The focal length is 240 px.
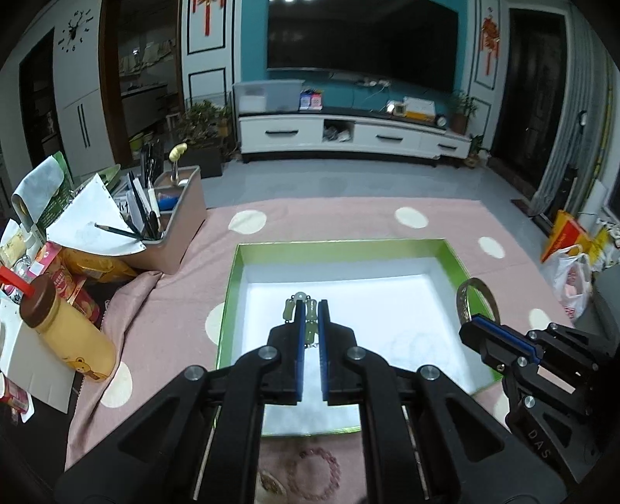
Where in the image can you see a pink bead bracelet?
[318, 477]

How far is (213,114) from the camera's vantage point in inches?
58.54

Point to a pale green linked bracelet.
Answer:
(312, 309)

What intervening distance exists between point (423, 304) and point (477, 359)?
0.366 ft

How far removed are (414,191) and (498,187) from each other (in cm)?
120.8

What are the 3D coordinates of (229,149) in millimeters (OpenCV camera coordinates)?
(-638, -764, 1708)

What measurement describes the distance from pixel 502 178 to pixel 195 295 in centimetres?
303.0

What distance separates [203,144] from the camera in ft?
4.775

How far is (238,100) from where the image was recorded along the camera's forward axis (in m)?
1.369

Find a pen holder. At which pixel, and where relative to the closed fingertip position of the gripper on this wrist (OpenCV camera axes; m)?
(174, 229), offset (-0.201, -0.059, 0.183)

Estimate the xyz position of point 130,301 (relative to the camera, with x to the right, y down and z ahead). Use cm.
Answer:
(-24.7, 7.7, 25.1)

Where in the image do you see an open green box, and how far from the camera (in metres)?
(229, 295), 0.218 metres

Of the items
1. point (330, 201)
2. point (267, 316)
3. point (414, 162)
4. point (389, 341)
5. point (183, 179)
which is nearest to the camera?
point (389, 341)

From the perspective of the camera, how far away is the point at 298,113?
1493 millimetres

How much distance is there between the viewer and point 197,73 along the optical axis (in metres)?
1.366

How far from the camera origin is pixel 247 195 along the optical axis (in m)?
1.349

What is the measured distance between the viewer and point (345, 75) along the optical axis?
156.4 centimetres

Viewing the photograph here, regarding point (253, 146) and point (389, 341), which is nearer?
point (389, 341)

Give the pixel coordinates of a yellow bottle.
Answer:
[66,333]

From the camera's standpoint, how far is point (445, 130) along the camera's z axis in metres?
1.647

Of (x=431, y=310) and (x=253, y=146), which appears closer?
(x=431, y=310)

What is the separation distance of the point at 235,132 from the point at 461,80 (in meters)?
2.188
